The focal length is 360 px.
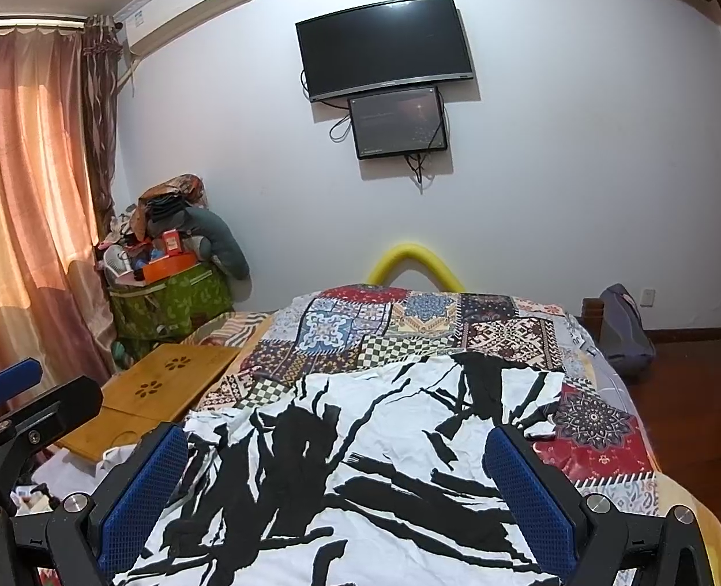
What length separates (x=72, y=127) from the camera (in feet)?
4.68

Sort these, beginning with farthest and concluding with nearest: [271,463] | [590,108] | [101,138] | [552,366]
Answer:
[101,138], [590,108], [552,366], [271,463]

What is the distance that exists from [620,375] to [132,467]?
63.49 inches

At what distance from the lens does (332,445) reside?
0.42 metres

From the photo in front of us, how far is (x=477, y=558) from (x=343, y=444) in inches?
8.92

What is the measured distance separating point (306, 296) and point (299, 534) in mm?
814

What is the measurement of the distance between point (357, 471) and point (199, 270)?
1.61 metres

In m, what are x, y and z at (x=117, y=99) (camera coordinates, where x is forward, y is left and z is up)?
(1.732, 1.580, 1.372)

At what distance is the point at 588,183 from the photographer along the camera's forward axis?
4.404 feet

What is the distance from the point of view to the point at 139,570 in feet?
0.69

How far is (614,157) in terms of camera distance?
126.1cm

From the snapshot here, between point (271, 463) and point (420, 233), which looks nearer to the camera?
point (271, 463)

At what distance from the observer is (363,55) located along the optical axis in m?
1.33

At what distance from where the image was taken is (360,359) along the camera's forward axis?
74.6 centimetres

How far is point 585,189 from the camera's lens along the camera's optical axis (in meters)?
1.35

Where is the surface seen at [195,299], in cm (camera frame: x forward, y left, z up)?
(164.7, 82.0, -1.9)

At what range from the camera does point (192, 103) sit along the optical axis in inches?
65.17

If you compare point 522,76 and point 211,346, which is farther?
point 522,76

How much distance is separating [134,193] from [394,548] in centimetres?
242.6

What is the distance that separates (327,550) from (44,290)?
1.85m

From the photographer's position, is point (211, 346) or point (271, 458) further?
point (211, 346)

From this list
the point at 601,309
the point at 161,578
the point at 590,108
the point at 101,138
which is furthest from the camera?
the point at 101,138

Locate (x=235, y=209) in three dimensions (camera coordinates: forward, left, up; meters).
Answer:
(1.814, 0.668, 0.460)
